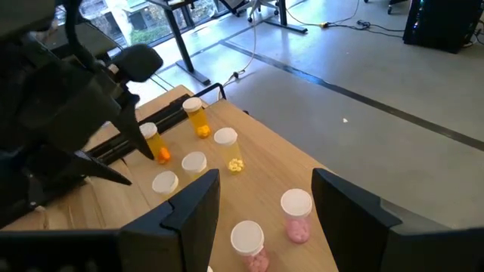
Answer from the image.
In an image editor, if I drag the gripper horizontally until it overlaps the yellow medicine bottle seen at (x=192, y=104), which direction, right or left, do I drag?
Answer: left
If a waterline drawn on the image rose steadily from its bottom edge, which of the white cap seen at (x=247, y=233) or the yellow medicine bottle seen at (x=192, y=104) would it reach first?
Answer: the white cap
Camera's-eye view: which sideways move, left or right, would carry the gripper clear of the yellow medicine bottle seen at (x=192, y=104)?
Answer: right
